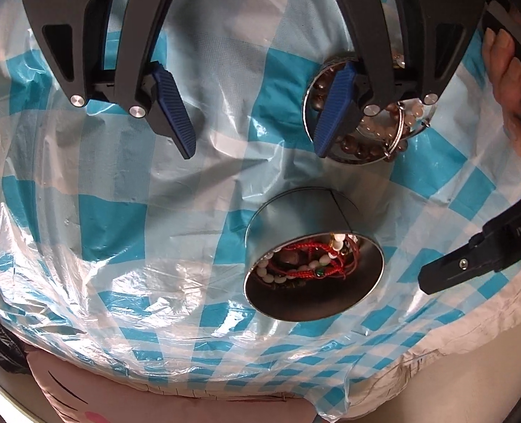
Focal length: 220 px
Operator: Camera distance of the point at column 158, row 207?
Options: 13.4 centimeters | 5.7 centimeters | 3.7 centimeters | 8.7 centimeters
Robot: 13.4 centimeters
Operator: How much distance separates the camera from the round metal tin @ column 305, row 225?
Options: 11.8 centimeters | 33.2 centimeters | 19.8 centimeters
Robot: 11.8 centimeters
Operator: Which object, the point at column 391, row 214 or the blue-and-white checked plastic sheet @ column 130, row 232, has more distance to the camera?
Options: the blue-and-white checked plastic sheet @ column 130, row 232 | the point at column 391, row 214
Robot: the point at column 391, row 214
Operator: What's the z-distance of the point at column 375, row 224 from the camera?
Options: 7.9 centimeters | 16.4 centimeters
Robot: 16.4 centimeters
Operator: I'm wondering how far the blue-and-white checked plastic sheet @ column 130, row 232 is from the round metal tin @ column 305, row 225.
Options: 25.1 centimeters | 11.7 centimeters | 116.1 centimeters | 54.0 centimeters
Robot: 11.7 centimeters
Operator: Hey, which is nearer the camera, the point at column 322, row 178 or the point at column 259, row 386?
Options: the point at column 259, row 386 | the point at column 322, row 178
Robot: the point at column 322, row 178
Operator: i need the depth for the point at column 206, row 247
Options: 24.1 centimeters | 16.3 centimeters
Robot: 16.3 centimeters
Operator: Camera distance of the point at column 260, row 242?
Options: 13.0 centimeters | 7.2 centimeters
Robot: 13.0 centimeters
